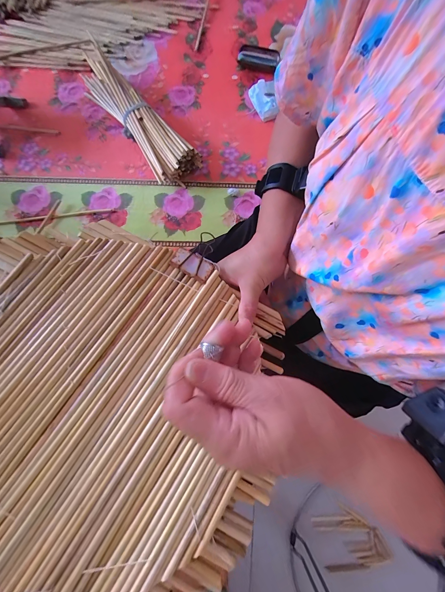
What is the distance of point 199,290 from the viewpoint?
30.1cm

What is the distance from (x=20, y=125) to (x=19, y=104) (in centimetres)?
9.0

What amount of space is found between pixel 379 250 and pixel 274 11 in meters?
1.364

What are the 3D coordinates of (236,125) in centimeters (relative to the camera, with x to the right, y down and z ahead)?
(4.9, -60.2, 85.2)

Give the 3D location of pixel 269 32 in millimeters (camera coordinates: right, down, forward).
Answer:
(192, -1088, 980)

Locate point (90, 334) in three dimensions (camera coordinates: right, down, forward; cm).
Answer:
(-14.4, 4.1, 27.8)

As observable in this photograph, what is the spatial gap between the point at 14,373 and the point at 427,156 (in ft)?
1.308

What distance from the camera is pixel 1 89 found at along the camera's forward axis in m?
0.836

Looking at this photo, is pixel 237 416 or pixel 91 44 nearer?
pixel 237 416

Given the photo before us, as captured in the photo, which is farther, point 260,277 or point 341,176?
point 260,277

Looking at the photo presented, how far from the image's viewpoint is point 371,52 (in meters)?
0.178

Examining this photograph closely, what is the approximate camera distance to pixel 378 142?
6.89 inches

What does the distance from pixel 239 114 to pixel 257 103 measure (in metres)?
0.076

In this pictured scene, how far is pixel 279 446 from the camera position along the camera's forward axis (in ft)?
0.451

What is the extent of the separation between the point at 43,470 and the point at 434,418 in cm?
33.1

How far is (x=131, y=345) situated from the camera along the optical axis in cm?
27.9

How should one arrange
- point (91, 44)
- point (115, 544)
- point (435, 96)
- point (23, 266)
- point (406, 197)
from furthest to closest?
1. point (91, 44)
2. point (23, 266)
3. point (115, 544)
4. point (406, 197)
5. point (435, 96)

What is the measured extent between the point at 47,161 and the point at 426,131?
1.015 meters

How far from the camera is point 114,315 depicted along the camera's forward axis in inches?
11.20

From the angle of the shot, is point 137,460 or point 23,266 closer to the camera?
point 137,460

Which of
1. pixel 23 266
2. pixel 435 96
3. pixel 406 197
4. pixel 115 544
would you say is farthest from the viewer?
pixel 23 266

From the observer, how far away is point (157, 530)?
9.32 inches

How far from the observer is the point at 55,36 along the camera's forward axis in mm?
839
